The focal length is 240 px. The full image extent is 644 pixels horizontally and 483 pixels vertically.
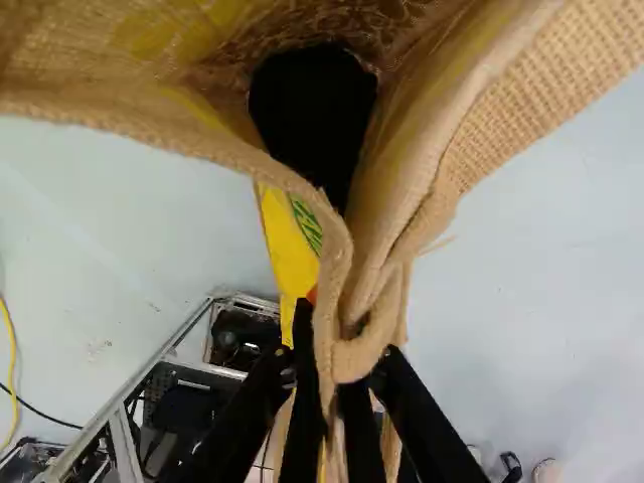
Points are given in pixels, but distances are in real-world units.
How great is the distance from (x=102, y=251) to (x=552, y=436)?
70.72 inches

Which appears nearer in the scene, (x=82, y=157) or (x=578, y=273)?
(x=82, y=157)

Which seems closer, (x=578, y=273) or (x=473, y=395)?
(x=578, y=273)

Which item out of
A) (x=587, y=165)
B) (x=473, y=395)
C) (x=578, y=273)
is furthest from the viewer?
(x=473, y=395)

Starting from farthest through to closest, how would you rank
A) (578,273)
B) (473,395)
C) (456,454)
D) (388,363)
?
(473,395) > (578,273) > (388,363) > (456,454)

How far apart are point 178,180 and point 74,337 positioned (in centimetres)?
67.6

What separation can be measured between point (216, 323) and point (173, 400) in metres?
0.252

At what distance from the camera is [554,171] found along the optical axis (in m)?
0.600

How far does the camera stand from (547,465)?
1.010 m

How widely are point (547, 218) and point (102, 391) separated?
1.568 meters

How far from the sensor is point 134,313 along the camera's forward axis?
0.758 meters

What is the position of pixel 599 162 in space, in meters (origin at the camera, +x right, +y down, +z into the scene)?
(0.682, -0.230, 0.588)

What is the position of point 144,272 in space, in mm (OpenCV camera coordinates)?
(-560, 59, 714)

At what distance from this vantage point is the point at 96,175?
2.044 ft

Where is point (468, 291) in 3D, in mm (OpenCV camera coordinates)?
(413, 117, 725)

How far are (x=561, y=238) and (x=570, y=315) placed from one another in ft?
0.918

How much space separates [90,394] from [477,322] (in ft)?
4.592

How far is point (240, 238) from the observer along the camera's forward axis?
0.678 meters

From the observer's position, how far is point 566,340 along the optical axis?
2.585 ft

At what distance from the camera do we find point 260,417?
104mm

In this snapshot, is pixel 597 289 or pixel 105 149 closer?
pixel 105 149

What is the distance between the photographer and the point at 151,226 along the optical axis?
66.9cm

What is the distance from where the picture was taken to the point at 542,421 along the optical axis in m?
0.930
